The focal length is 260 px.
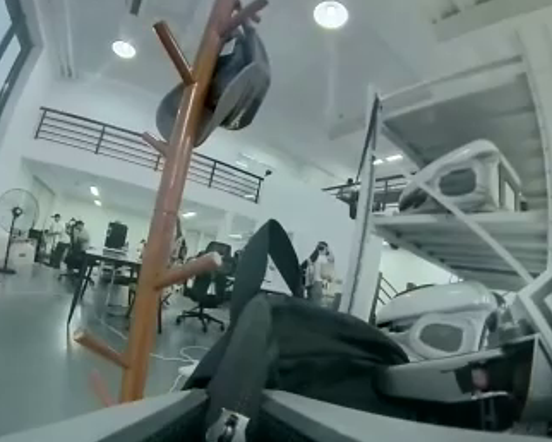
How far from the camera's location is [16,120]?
10.857ft

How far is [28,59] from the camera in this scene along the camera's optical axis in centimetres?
329.5

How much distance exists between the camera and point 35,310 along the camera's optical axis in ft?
6.018

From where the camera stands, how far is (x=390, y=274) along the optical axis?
4590 mm

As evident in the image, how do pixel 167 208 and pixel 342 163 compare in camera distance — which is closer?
pixel 167 208

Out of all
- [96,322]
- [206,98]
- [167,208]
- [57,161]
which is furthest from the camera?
[57,161]

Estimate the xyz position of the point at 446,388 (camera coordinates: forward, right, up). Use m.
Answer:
(0.137, 0.116, -0.101)

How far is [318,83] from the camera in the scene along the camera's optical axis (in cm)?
503.9

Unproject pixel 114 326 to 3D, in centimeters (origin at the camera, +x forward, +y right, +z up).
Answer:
(218.1, -165.2, -106.2)

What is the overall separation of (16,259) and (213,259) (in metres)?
5.261

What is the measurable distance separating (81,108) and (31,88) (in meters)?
1.215

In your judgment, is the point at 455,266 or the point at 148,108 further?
the point at 148,108

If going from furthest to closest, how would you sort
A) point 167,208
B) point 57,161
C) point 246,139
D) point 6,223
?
1. point 246,139
2. point 57,161
3. point 6,223
4. point 167,208

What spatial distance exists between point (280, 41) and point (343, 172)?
3.754 metres

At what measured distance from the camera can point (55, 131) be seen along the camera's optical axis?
436.2cm

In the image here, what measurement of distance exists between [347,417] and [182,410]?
58mm

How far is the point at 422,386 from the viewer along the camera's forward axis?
0.484ft

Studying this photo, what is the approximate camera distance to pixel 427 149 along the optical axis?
1134 millimetres

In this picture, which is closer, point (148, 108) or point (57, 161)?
point (57, 161)

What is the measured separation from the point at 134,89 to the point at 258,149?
3.356 meters

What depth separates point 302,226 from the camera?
548.2 centimetres

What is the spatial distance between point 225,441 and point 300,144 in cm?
708.0

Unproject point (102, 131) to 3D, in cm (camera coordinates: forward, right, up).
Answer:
(488.1, -370.0, 213.6)
